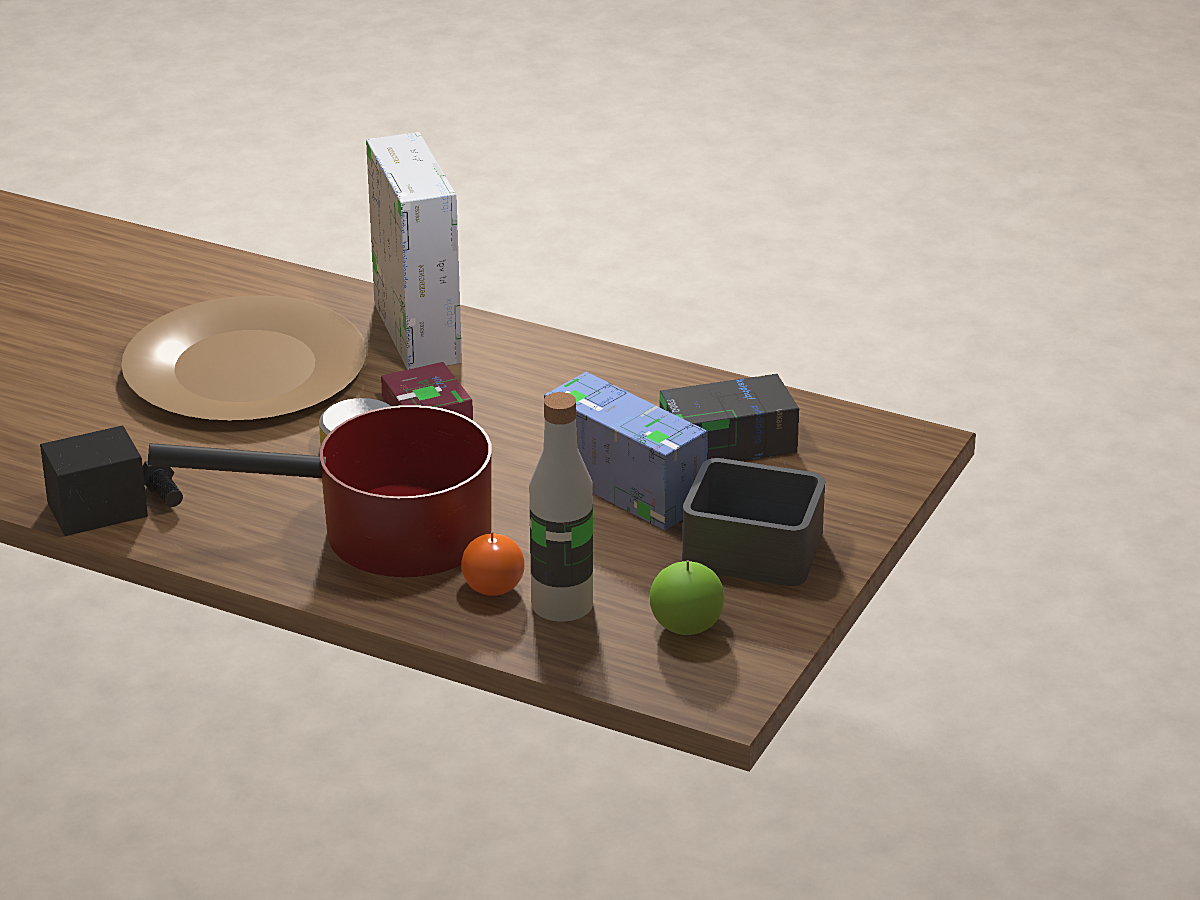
Work out how far the bin at 754,521 is from the point at 750,552. 0.03m
Work out how far the bolt at 162,483 is from the plate at 243,357. 0.29m
Work out how far the bottle at 561,519 is from the point at 495,702. 1.07m
Work out how far the point at 658,418 is from the point at 303,650. 1.07m
